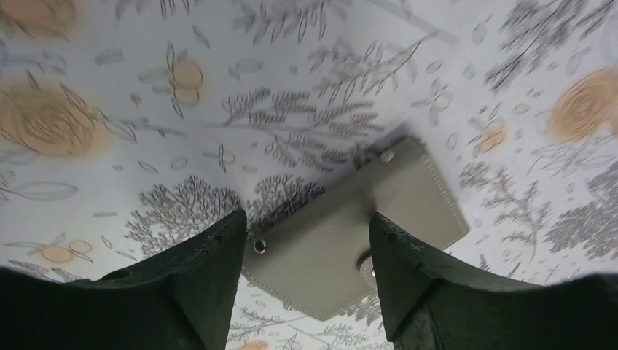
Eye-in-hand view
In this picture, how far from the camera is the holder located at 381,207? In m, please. 0.152 m.
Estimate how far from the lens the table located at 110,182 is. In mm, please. 127 mm.
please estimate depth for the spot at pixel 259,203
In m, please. 0.149 m.
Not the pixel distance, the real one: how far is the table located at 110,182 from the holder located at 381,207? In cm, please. 11.9 cm.
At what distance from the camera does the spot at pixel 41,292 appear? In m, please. 0.040 m.
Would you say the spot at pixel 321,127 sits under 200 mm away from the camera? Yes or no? Yes.
